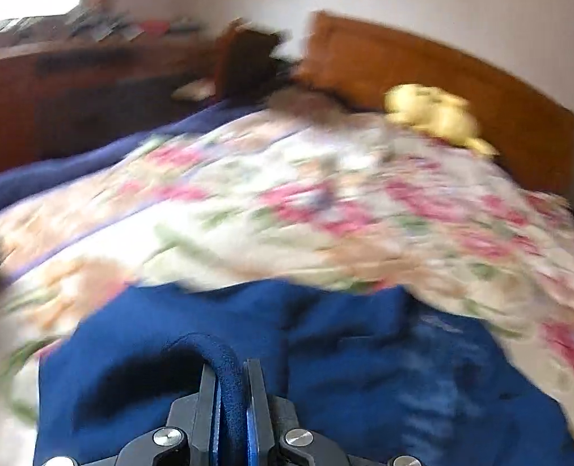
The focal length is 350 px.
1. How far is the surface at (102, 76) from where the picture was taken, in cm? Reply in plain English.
From where the picture was taken, the surface at (102, 76) is about 112.2 cm away.
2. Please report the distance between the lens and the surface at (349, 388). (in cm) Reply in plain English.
The range from the camera to the surface at (349, 388) is 31.5 cm.
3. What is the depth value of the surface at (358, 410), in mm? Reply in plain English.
The distance between the lens and the surface at (358, 410) is 294 mm.
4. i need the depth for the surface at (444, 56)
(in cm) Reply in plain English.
The surface at (444, 56) has a depth from the camera of 140.4 cm.
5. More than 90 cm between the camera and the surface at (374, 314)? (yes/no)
no
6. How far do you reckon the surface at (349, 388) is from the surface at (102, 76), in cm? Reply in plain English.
The surface at (349, 388) and the surface at (102, 76) sit about 131.7 cm from each other.
